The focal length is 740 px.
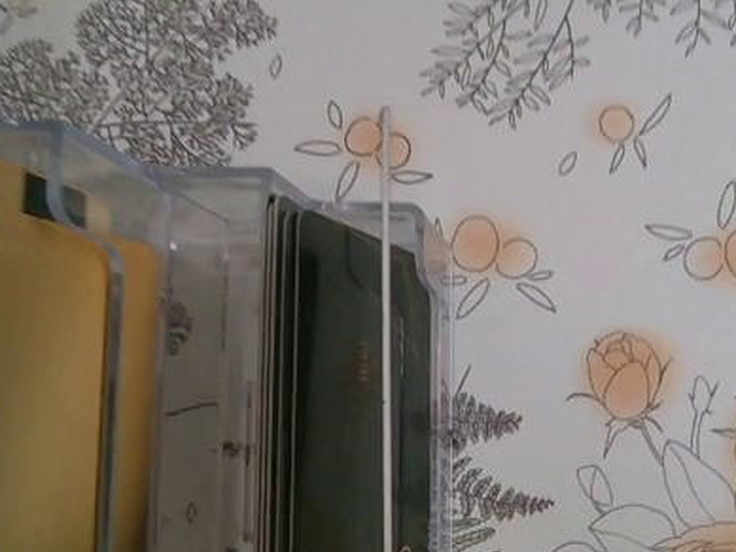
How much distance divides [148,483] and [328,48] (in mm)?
113

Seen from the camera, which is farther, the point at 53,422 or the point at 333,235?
the point at 333,235

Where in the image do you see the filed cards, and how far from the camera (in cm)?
[339,409], 12.0 cm

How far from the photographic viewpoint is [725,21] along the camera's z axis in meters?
0.17

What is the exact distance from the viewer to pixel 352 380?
0.12 metres

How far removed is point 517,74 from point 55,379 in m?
0.12

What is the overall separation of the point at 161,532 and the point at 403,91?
0.388ft

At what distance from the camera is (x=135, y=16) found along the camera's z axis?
19.2cm

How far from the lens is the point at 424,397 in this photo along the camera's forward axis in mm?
148

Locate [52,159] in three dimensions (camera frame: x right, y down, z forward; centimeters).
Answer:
(-4.9, -1.8, 11.6)

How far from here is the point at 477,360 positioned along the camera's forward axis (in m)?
0.17

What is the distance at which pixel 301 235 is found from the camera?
12.1cm

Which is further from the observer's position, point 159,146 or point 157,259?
point 159,146

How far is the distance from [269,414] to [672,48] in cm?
13.1

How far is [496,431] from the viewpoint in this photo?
163 millimetres

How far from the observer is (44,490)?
4.07 inches

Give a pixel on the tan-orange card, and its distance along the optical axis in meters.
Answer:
(27, 501), 0.101 meters

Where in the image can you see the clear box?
(129, 447)

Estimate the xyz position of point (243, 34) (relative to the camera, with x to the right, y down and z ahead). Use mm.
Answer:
(-31, -59, 188)

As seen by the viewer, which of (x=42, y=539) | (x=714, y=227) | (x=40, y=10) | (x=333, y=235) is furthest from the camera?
(x=40, y=10)
